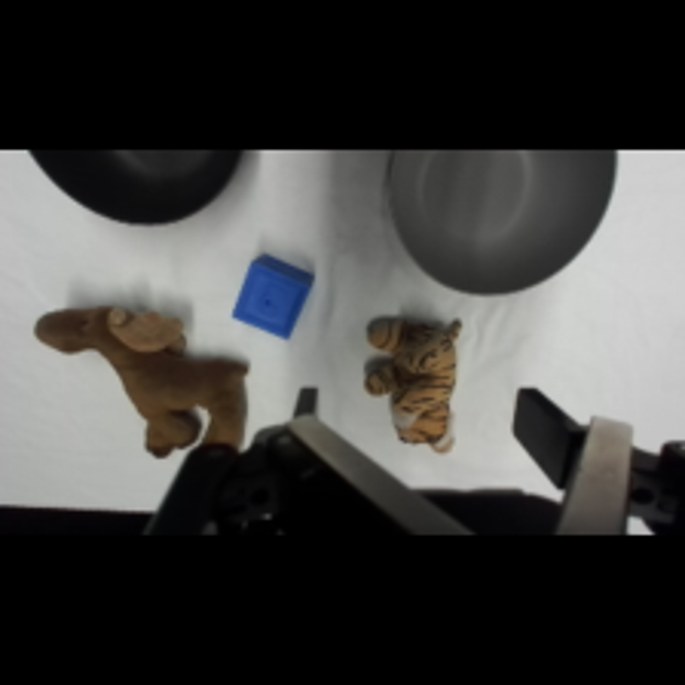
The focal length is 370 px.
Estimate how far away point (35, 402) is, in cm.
41.8
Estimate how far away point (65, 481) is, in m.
0.455
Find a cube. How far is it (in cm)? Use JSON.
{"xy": [273, 295], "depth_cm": 33.2}
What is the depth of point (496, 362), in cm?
41.1
